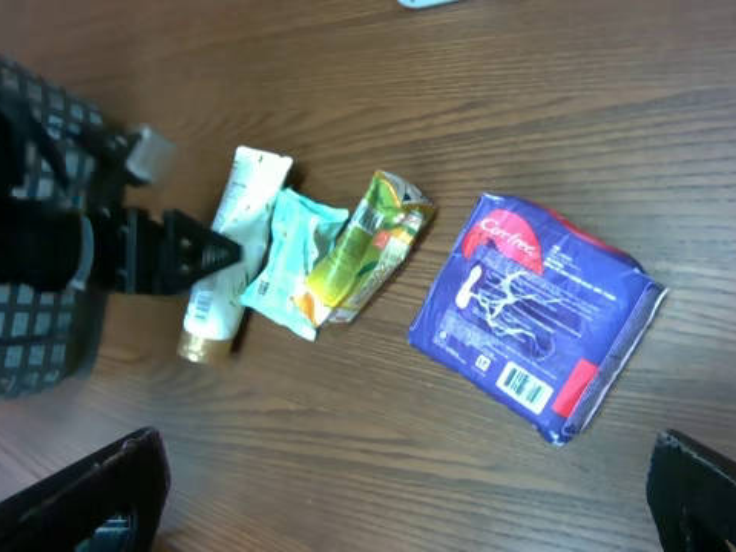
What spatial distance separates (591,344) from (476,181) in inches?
6.59

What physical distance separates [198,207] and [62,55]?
0.42 m

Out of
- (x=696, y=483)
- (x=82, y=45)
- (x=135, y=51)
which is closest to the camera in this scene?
(x=696, y=483)

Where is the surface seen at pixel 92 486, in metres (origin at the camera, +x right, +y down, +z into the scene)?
(-0.041, 0.031, 0.077)

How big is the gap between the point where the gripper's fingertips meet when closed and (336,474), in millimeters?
374

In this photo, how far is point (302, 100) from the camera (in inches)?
20.02

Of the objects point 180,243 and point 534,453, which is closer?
point 534,453

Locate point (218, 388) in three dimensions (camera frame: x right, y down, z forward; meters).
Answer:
(-0.153, 0.116, 0.526)

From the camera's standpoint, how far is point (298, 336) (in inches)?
18.82

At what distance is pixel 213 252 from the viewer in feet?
1.40

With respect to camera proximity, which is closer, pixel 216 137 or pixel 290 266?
pixel 290 266

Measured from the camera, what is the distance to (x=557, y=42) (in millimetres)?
374

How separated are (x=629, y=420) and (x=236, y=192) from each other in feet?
1.26

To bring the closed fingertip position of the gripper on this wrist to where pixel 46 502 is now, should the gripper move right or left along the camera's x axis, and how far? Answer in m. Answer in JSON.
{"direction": "left", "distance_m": 0.049}

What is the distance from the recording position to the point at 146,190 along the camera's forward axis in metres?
0.63

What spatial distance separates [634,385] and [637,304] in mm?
74

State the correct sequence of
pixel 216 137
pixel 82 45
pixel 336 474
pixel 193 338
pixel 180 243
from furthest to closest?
pixel 82 45, pixel 216 137, pixel 193 338, pixel 336 474, pixel 180 243

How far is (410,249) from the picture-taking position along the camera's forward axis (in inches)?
16.66

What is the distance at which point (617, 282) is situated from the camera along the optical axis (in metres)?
0.28

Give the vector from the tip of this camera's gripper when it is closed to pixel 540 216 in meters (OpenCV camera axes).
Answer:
(0.106, -0.073, 0.223)

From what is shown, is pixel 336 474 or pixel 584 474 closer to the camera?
pixel 584 474

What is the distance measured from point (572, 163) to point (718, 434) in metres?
0.21

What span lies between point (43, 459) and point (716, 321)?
782 millimetres

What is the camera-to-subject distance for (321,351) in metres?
0.46

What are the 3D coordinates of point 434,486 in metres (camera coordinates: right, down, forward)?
(0.053, 0.167, 0.390)

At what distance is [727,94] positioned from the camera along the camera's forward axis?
309 mm

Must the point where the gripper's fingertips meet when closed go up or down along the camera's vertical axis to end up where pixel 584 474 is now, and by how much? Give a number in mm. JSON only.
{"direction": "down", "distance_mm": 103}
